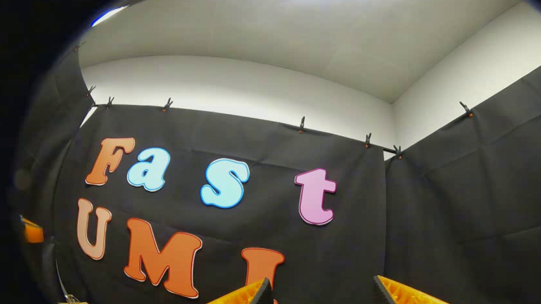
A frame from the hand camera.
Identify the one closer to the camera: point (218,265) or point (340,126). Point (218,265)
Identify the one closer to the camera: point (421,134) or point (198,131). Point (198,131)
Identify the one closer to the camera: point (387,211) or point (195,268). Point (195,268)
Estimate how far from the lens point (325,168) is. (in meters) About 0.977 m
